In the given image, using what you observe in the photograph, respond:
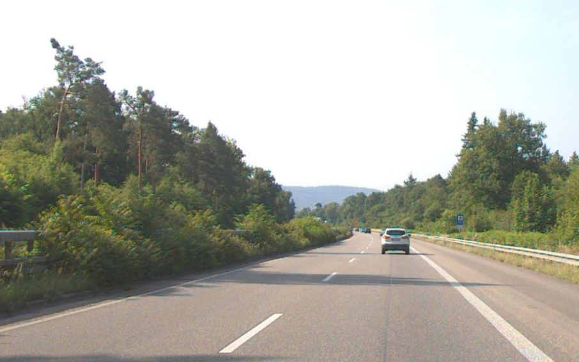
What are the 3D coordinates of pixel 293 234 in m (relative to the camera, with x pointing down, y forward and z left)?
(3.69, 75.28, -0.29)

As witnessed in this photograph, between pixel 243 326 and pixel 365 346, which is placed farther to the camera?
pixel 243 326

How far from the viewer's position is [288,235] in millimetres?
70831

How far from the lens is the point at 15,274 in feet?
68.4

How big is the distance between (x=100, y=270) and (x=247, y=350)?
11.9m

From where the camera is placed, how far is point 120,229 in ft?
93.9

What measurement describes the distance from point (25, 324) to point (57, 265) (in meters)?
6.95

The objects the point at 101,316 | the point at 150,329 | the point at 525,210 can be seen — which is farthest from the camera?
the point at 525,210

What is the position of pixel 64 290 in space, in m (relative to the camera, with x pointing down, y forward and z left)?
(2.13, 21.81, 4.55)

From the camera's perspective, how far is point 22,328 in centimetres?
1575

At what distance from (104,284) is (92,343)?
1100 centimetres

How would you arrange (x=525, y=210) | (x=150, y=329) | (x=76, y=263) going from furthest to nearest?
(x=525, y=210) → (x=76, y=263) → (x=150, y=329)

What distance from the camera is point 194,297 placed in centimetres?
2264

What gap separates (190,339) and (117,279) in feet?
37.9

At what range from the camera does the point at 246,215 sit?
57.3 metres

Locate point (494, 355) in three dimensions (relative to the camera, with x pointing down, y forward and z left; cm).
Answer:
(200, 1222, -246)

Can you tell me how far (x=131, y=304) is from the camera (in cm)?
2046

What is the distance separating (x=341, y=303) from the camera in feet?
67.5

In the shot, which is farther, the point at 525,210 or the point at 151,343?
the point at 525,210

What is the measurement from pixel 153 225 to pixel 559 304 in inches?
606

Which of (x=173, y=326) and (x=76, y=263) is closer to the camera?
(x=173, y=326)

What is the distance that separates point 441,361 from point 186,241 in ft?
77.3

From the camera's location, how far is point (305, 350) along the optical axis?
42.2 feet
